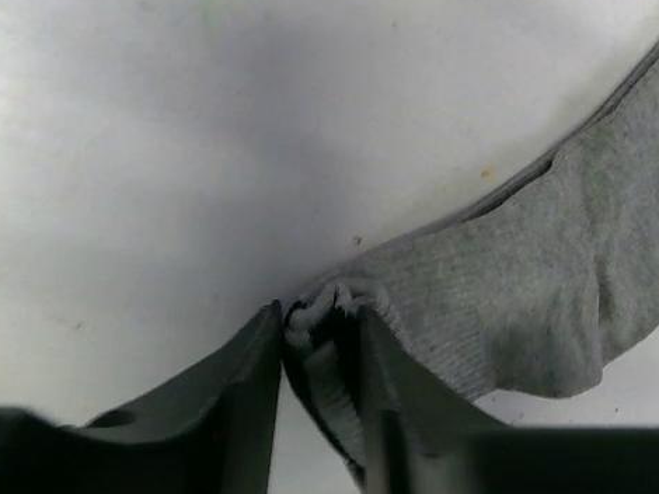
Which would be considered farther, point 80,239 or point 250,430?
point 80,239

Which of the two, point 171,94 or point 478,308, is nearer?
point 171,94

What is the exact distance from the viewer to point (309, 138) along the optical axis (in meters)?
0.136

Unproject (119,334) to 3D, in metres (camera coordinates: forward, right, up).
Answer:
(0.144, -0.055, -0.023)

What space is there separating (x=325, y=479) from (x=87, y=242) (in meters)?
0.125

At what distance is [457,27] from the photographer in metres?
0.136

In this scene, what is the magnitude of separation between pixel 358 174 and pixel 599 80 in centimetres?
7.9

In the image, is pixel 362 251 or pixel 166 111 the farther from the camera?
pixel 362 251

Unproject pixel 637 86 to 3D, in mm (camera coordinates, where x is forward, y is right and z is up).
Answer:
(164, 94, 49)

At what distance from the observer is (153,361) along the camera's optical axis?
15.1 cm

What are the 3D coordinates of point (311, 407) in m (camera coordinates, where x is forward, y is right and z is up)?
(0.157, -0.005, -0.046)

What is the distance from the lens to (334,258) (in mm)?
156

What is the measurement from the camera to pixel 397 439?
64mm

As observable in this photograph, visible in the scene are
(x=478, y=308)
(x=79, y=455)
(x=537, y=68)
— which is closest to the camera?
(x=79, y=455)

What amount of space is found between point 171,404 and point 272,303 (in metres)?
0.067

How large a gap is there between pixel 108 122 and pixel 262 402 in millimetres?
68

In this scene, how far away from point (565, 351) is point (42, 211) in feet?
0.570

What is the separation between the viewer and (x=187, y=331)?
0.150 meters

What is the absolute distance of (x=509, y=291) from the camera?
17.9 cm

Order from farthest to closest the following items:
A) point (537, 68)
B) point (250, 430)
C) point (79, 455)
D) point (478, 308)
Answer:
point (478, 308) > point (537, 68) > point (250, 430) > point (79, 455)

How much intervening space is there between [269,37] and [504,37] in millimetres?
62

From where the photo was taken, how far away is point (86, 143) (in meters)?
0.119

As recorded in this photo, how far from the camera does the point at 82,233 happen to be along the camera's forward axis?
5.04 inches
